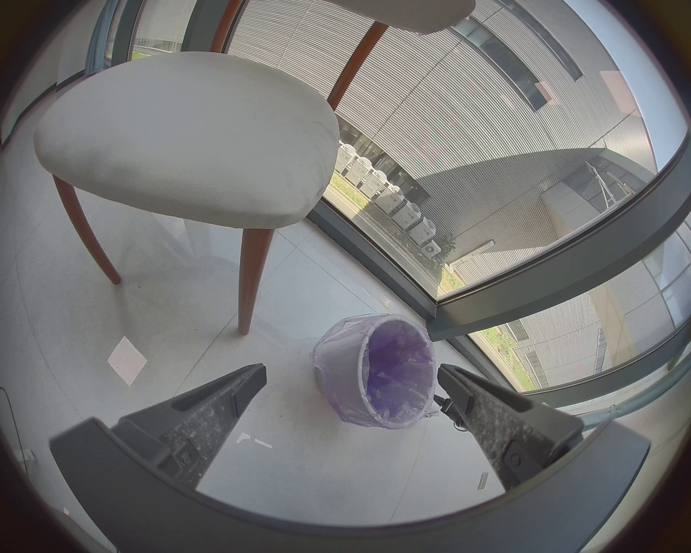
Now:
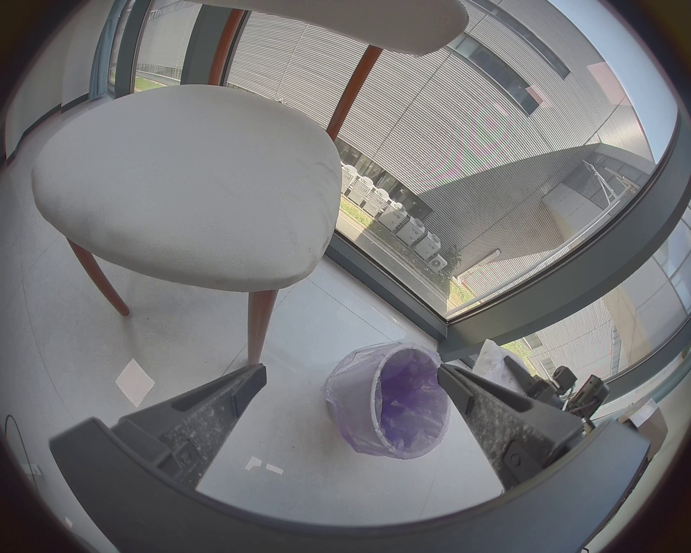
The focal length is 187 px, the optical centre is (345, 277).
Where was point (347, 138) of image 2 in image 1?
[346, 116]
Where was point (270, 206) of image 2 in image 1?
[271, 154]
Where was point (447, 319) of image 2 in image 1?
[437, 299]
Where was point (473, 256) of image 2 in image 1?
[467, 245]
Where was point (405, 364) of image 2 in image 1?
[393, 336]
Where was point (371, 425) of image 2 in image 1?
[357, 391]
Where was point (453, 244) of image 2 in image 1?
[448, 232]
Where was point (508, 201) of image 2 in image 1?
[505, 190]
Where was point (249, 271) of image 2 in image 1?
[246, 203]
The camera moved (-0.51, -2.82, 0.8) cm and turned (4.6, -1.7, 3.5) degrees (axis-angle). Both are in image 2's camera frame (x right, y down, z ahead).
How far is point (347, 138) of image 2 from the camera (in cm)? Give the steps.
Same point in image 1: (346, 116)
Lens distortion: too large to triangulate
Depth ≈ 50.4 cm
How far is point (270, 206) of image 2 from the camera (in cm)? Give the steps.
Same point in image 1: (271, 154)
Lens distortion: too large to triangulate
Depth ≈ 11.0 cm
